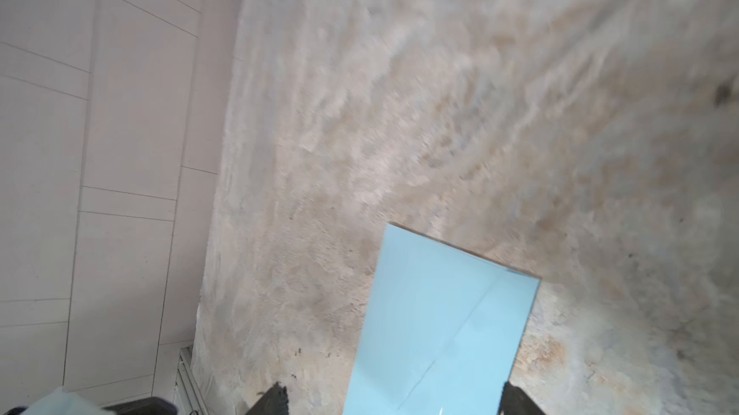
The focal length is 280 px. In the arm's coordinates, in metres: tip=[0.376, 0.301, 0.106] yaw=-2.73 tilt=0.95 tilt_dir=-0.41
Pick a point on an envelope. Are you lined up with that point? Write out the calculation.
Envelope: pixel (448, 302)
Spot straight below the gripper: (496, 361)
Error right in the picture ≈ -0.028 m
Error up in the picture ≈ 0.029 m
Picture right, in the arm's axes = (cos(yaw), sin(yaw)) = (cos(-2.73), sin(-2.73)) = (-0.916, -0.400)
Picture up, in the arm's axes = (-sin(yaw), cos(yaw)) = (0.400, -0.916)
Move = error right × picture right + error up × picture up = -0.028 × (-0.916, -0.400) + 0.029 × (0.400, -0.916) = (0.037, -0.015) m
Target = tip + move = (0.376, 0.301) + (0.037, -0.015) = (0.413, 0.286) m
Distance to move = √(0.037² + (-0.015)²) = 0.040 m
Lined up (within 0.02 m)? 0.040 ≥ 0.02, so no
